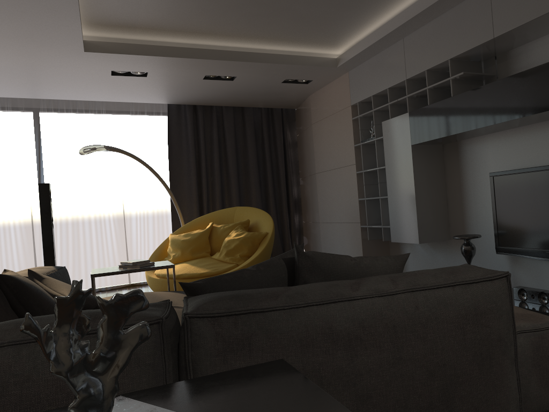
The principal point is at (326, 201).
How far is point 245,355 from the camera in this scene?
128cm

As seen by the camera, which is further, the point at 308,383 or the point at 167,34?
the point at 167,34

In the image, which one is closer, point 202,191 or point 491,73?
point 491,73

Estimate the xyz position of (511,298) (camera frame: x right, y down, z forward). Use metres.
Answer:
(0.60, 0.32, 1.54)

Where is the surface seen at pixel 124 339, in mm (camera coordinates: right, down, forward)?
(-363, 248, 848)

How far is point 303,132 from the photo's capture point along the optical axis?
7.20 m

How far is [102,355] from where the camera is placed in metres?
0.81

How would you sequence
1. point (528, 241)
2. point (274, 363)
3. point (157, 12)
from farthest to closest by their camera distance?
point (157, 12), point (528, 241), point (274, 363)

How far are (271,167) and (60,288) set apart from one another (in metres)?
5.08

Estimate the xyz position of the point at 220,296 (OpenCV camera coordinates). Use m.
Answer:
(-0.31, 0.28, 1.38)

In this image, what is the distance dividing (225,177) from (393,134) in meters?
3.19

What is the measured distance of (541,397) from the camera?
6.18ft

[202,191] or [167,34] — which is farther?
[202,191]

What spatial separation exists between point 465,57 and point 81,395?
3.91m

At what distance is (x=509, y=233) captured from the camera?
3.86 m

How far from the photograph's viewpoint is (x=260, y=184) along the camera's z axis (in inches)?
292

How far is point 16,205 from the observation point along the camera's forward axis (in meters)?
6.00

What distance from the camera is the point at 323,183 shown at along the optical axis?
646 cm

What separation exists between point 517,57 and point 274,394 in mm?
3671

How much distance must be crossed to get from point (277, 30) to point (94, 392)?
4339mm

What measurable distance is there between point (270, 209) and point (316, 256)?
19.0ft

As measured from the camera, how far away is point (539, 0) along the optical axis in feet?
10.4

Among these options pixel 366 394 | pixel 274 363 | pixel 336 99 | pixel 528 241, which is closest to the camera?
pixel 274 363
